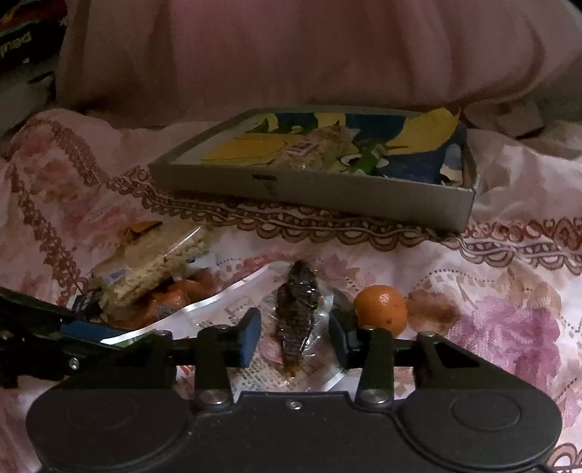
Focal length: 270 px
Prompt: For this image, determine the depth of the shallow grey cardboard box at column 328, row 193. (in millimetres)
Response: approx. 213 millimetres

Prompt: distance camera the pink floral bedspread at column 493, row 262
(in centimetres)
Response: approx. 15.6 centimetres

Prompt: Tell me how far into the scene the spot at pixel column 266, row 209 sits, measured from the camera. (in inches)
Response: approx. 9.9 inches

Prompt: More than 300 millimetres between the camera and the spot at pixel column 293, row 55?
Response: yes

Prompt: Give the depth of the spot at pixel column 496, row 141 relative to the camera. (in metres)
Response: approx. 0.279 metres

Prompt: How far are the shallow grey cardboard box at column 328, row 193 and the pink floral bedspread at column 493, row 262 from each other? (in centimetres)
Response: approx. 13.7 centimetres

